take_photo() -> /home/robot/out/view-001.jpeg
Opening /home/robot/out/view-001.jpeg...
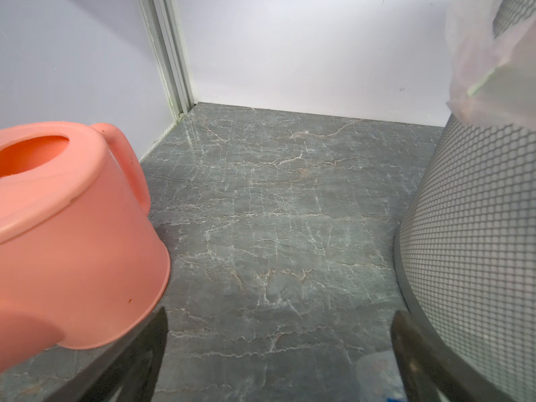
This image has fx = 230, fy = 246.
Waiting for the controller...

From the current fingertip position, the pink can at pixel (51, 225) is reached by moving 3.8in left, 1.3in up and 0.9in forward.
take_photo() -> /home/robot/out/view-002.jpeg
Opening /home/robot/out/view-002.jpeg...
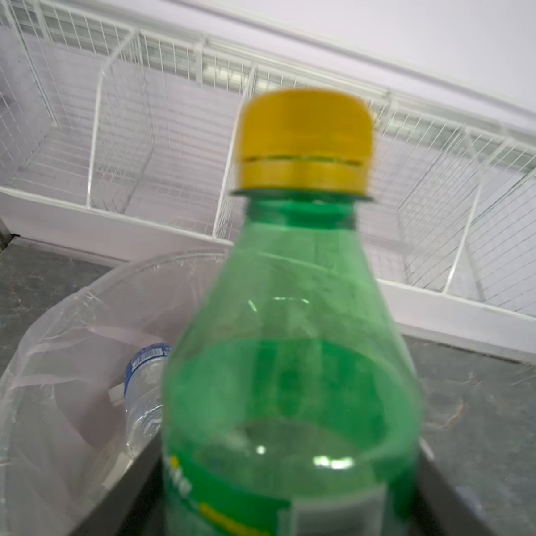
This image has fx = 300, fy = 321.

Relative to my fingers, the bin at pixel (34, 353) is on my left.
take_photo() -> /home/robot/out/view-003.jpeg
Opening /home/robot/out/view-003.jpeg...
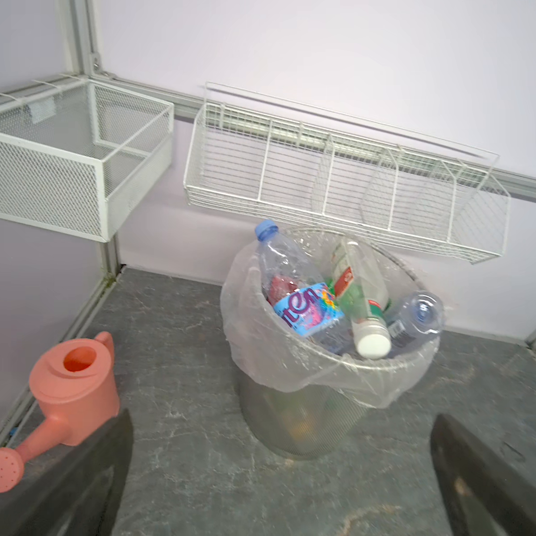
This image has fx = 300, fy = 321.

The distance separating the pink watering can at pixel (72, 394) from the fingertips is 16.1in.
